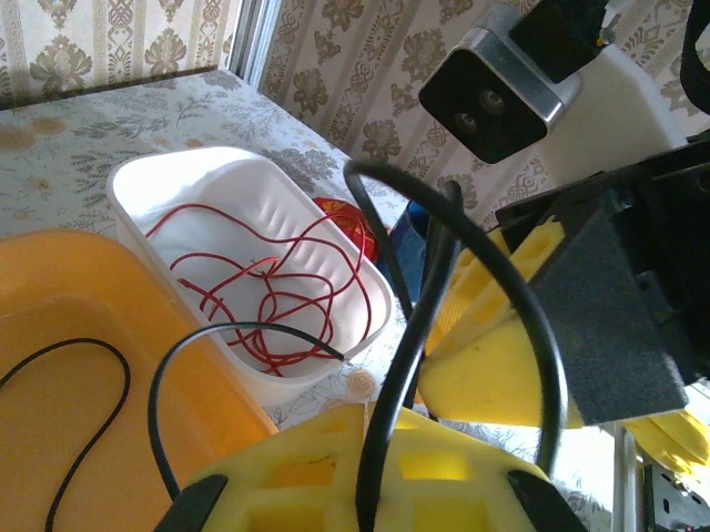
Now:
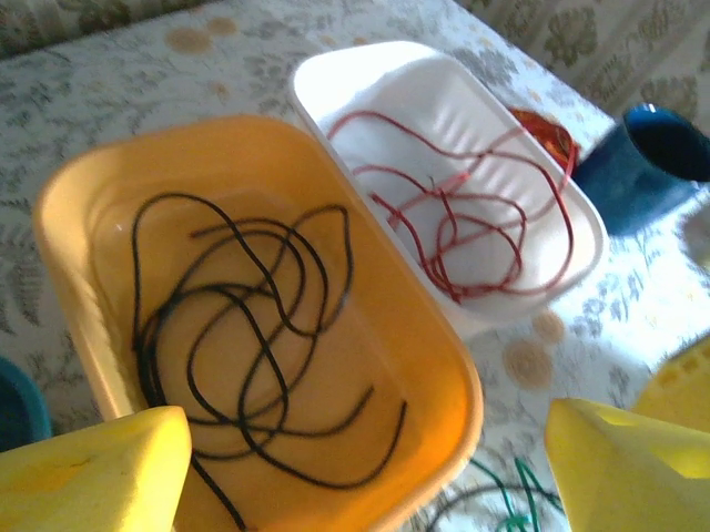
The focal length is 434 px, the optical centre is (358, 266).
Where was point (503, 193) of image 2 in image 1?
[318, 271]
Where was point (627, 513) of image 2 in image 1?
on the gripper
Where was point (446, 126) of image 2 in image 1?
[269, 216]
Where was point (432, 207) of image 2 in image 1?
[254, 287]
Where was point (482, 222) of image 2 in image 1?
[300, 296]
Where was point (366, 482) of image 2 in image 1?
out of view
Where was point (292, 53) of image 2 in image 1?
[124, 151]
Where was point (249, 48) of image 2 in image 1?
[78, 146]
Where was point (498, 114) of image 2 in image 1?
[307, 206]
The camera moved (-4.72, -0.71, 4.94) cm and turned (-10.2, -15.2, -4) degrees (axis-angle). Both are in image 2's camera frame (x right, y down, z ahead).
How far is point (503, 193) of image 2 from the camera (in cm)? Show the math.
In image 1: (318, 271)
Lens distortion: small
Without the rotation = (318, 271) rotated by (10.2, 15.2, 4) degrees = (437, 194)
Parallax in x = 437 - 503 = -66 px
Pixels from centre = 437 - 358 = 79 px
Depth = (focal length × move right - pixels from centre × move ahead) / parallax = (434 × (-4.72) - 79 × 4.94) / (-66) = (-2048.48 - 390.26) / (-66) = -2438.74 / (-66) = 37.0 cm
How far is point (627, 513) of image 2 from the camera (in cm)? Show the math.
In image 1: it moves with the camera, so can't triangulate
Estimated depth ≈ 6.7 cm
